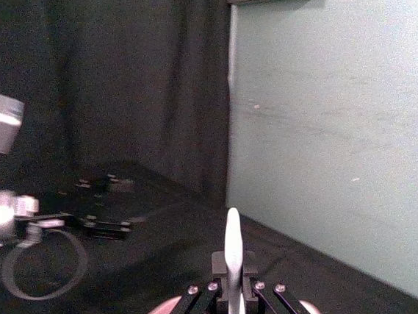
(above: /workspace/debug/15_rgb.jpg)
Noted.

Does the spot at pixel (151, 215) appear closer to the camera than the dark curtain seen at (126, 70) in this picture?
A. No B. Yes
B.
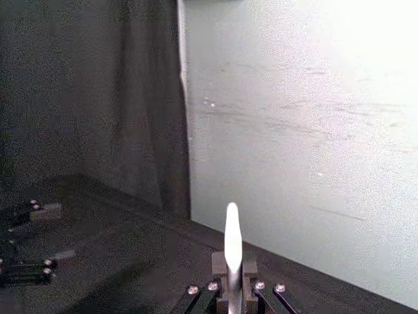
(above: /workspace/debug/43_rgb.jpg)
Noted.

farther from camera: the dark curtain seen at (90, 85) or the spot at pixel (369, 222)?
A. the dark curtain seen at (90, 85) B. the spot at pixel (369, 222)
A.
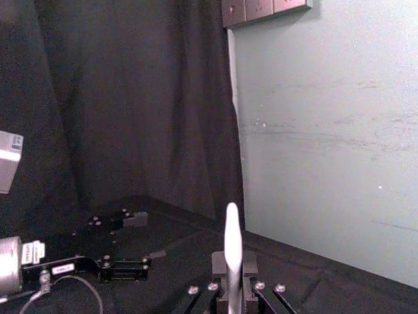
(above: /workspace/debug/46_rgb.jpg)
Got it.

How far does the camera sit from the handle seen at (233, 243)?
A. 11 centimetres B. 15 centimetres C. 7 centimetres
B.
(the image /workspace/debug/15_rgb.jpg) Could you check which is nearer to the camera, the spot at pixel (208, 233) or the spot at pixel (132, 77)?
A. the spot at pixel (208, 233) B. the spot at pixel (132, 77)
A.
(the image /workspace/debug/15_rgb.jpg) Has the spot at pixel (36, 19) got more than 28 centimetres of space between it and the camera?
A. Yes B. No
A.
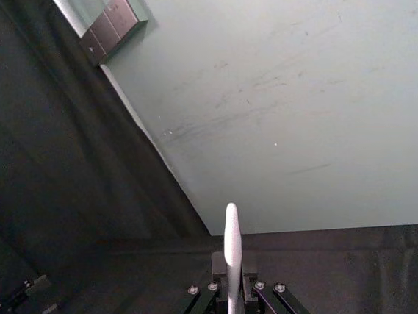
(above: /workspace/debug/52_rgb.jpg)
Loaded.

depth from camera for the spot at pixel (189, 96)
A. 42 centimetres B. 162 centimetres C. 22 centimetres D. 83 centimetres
D.
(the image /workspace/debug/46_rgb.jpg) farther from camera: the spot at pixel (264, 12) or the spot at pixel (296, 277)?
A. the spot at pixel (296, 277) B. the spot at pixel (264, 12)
B.
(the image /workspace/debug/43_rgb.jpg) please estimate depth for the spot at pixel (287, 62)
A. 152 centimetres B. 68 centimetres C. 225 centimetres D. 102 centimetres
B.
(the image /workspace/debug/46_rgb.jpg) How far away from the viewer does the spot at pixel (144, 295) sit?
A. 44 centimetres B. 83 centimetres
A.
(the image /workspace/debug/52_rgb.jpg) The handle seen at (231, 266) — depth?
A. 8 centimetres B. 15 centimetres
B.
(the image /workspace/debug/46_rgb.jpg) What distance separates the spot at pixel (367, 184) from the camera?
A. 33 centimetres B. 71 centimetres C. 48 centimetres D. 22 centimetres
B.
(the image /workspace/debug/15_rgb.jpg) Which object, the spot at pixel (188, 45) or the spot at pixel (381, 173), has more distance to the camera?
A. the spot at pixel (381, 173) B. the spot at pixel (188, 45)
B.
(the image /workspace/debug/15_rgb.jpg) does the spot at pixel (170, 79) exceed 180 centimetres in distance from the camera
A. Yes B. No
B.
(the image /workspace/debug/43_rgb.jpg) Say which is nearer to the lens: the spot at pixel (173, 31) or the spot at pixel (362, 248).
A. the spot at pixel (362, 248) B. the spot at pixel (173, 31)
A.
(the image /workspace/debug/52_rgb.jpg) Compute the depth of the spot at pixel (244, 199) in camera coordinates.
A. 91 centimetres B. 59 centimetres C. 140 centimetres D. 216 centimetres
A.
